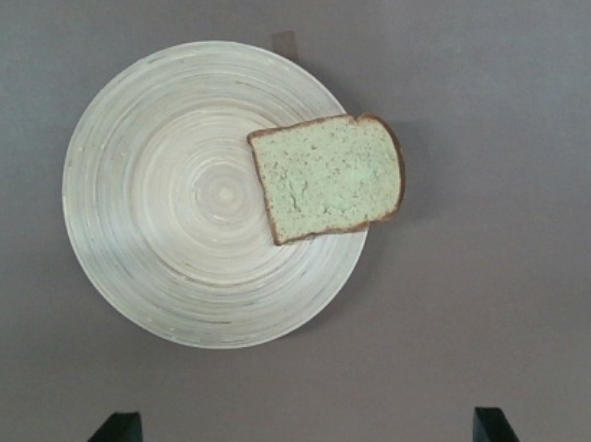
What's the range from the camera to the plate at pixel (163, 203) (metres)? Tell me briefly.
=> Looking through the camera, the plate at pixel (163, 203) is about 0.570 m away.
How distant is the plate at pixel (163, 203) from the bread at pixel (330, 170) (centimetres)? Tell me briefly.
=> The bread at pixel (330, 170) and the plate at pixel (163, 203) are 18.0 cm apart.
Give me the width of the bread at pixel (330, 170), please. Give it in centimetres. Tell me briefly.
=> Width-wise, the bread at pixel (330, 170) comes in at 14.0 cm.
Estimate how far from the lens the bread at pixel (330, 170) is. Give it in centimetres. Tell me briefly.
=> Looking through the camera, the bread at pixel (330, 170) is about 52.6 cm away.
